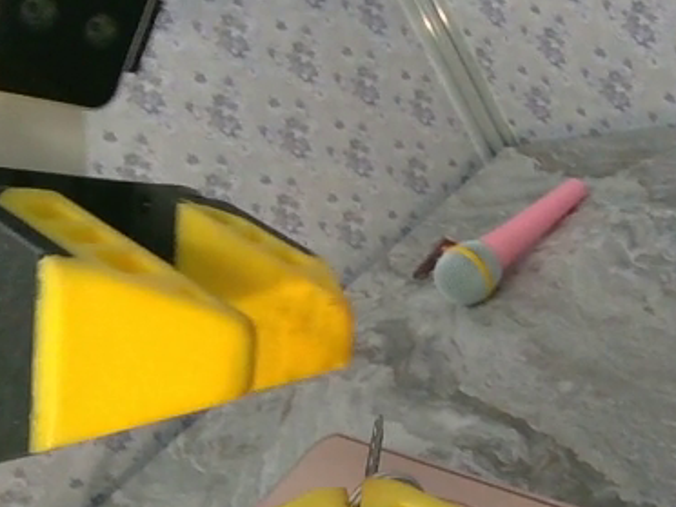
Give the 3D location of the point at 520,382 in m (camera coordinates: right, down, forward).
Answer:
(0.126, 0.089, 0.489)

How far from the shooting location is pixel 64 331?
12.0cm

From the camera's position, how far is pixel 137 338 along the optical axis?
0.123 metres

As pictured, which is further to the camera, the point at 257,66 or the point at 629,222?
the point at 257,66

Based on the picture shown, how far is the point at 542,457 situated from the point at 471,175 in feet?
1.875

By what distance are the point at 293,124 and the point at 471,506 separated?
584 millimetres

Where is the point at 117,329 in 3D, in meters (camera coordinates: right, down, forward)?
(-0.038, 0.013, 0.122)

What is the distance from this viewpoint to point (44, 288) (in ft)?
0.395

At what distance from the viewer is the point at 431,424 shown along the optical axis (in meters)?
0.504

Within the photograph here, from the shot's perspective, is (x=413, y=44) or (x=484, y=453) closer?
(x=484, y=453)

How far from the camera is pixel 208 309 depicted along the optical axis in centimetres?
12.7

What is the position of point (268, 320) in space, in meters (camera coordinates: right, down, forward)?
(-0.017, 0.016, 0.170)

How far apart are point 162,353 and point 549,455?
1.139 ft

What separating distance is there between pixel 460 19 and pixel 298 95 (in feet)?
0.757

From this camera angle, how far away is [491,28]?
33.11 inches

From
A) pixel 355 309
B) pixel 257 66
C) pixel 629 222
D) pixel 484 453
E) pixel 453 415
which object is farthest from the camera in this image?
pixel 257 66

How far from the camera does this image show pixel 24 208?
0.139 meters

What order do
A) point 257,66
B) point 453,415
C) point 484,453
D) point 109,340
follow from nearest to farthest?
1. point 109,340
2. point 484,453
3. point 453,415
4. point 257,66

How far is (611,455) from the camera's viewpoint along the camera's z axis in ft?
1.290

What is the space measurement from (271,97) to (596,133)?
1.223ft

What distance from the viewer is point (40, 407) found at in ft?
0.398

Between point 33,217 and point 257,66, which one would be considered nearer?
point 33,217

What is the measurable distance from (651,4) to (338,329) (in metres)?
0.642
